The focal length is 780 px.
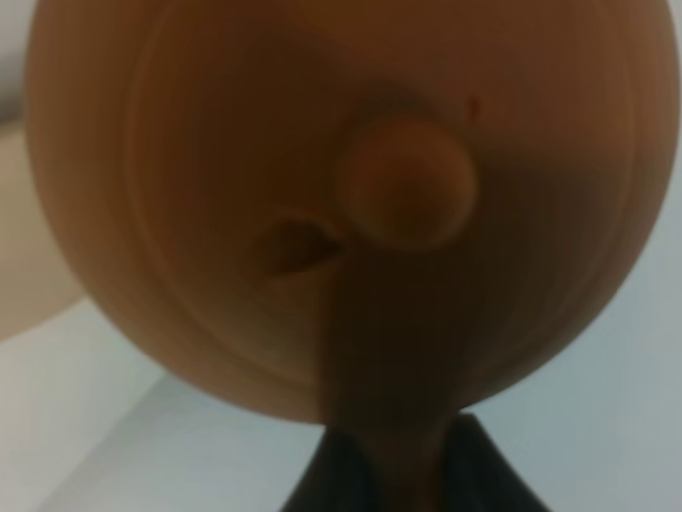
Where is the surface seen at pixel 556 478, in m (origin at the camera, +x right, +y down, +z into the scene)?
(0.102, 0.106, 0.370)

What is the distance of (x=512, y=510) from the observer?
3.42 inches

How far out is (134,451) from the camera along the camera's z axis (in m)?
0.395

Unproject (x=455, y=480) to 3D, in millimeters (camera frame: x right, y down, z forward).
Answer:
(14, 28, 96)

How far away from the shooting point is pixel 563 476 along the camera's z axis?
368 mm

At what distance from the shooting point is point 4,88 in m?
0.169

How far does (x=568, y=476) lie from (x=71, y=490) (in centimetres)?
25.1

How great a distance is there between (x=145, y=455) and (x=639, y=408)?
0.236m

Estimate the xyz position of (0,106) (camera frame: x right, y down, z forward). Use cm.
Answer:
(-7.3, -3.2, 17.3)

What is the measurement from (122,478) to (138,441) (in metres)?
0.024

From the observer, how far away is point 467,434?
0.107 metres

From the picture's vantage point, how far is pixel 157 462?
39.2cm

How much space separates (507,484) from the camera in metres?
0.092

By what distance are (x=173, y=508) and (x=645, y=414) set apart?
0.231 meters

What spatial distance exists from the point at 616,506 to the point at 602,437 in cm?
3.6

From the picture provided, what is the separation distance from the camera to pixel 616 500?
363 millimetres

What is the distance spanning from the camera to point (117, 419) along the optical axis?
39.6 cm
